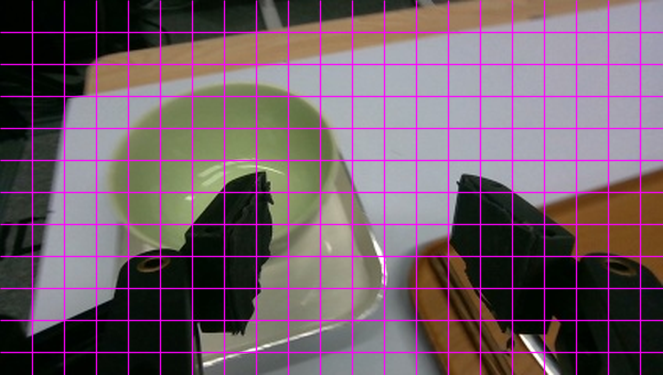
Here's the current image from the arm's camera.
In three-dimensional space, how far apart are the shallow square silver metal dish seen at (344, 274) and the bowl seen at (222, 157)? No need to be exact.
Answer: 12 cm.
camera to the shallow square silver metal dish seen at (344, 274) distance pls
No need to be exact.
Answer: 21 cm.
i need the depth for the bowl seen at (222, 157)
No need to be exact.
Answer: 24 cm.
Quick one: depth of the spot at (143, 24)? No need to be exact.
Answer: 147 cm.
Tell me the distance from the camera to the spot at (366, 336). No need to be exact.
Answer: 19 cm.
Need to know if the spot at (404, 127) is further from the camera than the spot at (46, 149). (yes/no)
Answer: No.
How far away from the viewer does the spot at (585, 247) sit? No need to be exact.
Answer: 22 cm.
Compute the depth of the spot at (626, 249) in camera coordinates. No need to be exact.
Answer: 22 cm.
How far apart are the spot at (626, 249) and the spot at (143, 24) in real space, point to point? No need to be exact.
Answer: 178 cm.
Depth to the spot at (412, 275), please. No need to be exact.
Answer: 20 cm.
